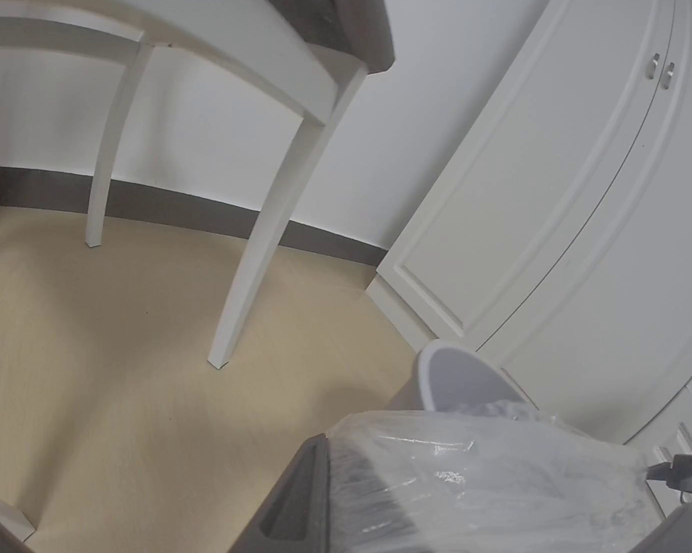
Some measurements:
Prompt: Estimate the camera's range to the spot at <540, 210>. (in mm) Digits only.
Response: 525

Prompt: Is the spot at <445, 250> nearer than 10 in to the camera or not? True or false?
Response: False.

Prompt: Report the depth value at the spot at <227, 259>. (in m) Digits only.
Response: 0.601

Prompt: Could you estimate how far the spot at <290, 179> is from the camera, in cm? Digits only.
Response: 25.3

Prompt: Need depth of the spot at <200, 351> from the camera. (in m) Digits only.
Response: 0.355

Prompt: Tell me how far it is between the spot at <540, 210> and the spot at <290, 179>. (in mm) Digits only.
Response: 580

